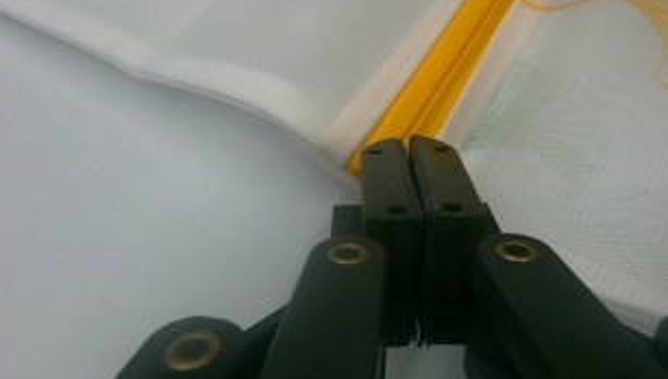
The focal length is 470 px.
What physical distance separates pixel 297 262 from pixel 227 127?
0.145ft

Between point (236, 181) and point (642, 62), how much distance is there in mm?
110

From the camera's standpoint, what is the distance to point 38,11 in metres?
0.160

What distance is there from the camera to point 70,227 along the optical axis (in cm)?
12.4

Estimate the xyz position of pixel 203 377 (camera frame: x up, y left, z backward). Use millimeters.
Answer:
(-22, 15, -57)

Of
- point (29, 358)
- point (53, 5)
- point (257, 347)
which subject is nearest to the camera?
point (257, 347)

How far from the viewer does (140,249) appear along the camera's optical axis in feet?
0.388

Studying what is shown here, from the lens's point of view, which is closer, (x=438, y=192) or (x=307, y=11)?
(x=438, y=192)

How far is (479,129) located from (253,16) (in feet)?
0.247

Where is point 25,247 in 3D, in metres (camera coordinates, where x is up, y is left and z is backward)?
(-0.014, 0.077, -0.124)

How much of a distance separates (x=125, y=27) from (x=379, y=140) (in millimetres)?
94

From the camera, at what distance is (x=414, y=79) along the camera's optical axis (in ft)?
0.396

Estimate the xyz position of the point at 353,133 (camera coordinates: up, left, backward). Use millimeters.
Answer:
(13, -5, -109)

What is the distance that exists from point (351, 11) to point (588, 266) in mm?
93

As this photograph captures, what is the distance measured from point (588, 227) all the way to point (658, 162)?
2.5 cm

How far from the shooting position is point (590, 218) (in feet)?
0.332

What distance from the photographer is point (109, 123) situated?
138mm

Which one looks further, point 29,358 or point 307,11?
point 307,11

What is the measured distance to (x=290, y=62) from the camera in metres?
0.131

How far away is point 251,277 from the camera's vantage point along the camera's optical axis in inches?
4.33

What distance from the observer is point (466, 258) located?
7.6 centimetres

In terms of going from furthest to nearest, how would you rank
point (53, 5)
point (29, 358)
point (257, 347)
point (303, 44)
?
point (53, 5) > point (303, 44) > point (29, 358) > point (257, 347)

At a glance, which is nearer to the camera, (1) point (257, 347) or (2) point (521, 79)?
(1) point (257, 347)
